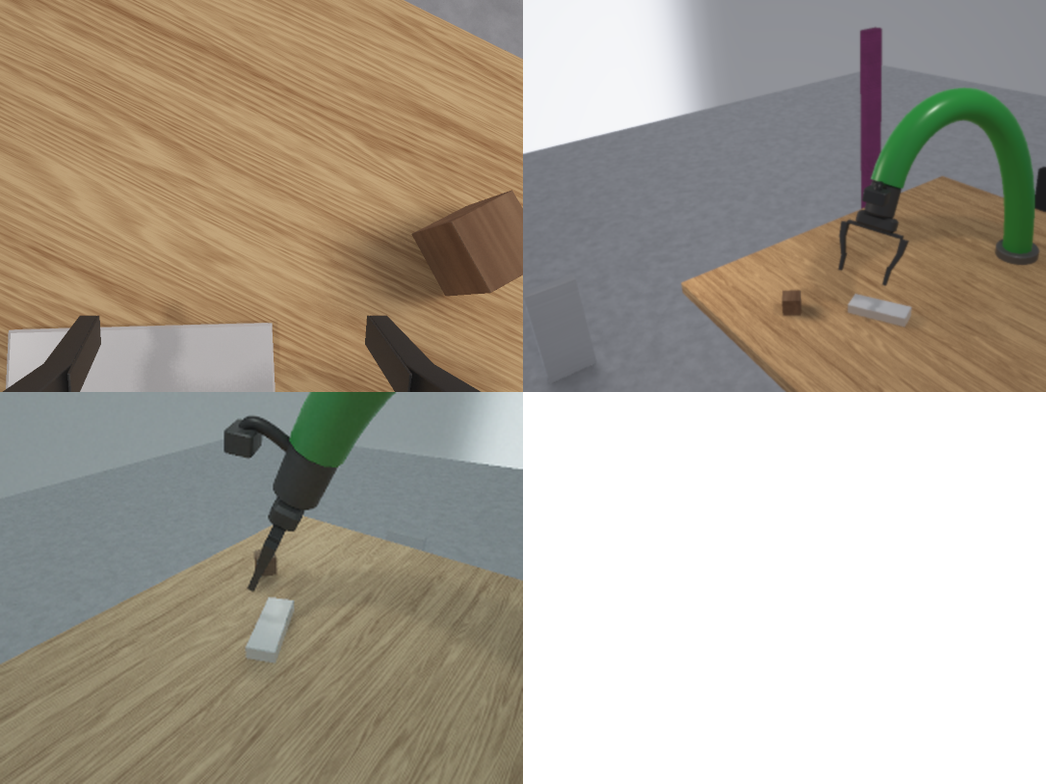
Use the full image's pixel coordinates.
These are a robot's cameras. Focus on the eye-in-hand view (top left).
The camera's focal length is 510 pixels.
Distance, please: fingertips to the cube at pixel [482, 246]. 0.139m
